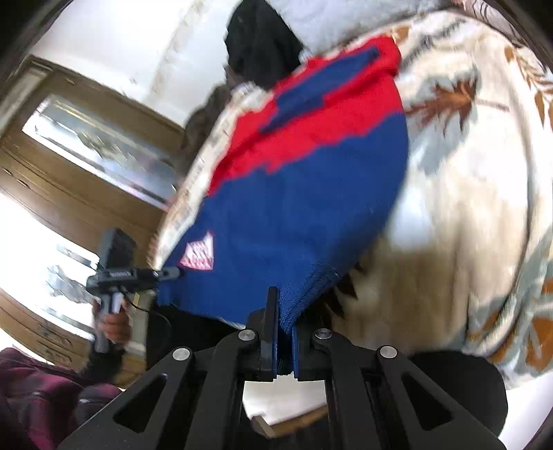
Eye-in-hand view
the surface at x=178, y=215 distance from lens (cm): 60.1
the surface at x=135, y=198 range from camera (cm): 104.8
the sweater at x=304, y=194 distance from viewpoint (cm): 19.0
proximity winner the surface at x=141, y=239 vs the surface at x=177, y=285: surface at x=177, y=285
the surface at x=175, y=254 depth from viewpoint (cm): 35.2
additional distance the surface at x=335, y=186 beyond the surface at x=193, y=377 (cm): 11.0
